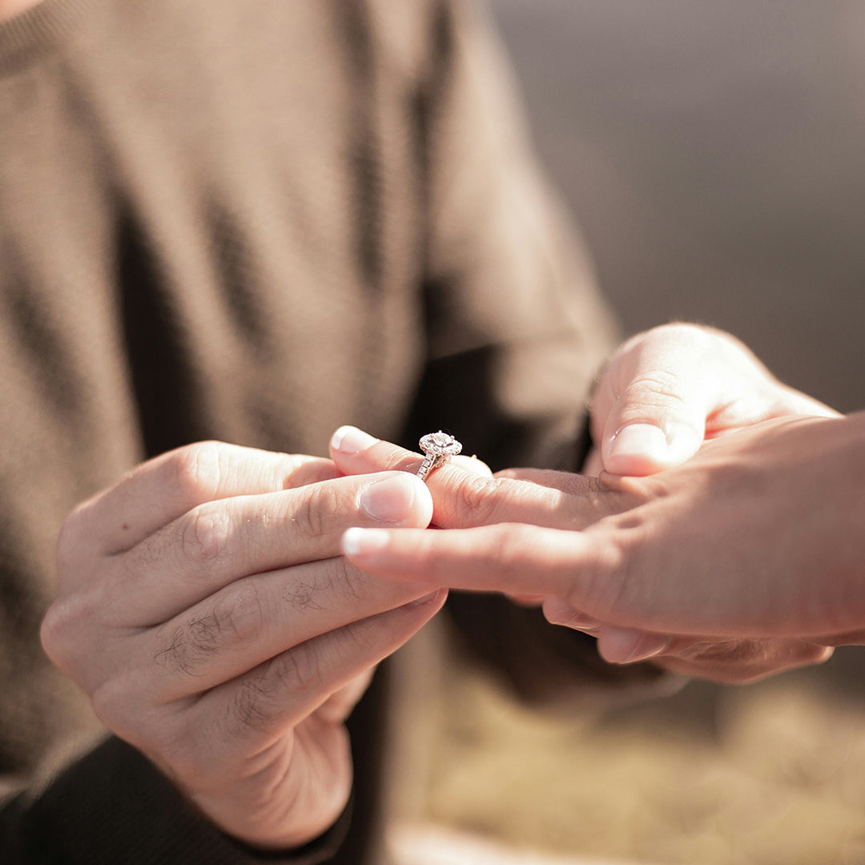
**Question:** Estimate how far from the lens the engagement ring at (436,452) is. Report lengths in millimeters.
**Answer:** Approximately 225 millimeters.

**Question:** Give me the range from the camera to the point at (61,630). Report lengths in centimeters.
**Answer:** 21.3 centimeters, roughly.

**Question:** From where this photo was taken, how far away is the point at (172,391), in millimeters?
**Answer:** The point at (172,391) sits about 307 millimeters away.

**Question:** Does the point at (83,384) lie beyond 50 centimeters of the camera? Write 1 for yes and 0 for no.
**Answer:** 0

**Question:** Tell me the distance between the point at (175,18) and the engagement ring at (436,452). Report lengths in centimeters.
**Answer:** Roughly 17.7 centimeters in a straight line.

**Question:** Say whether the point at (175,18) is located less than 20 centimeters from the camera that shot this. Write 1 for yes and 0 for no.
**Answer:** 0

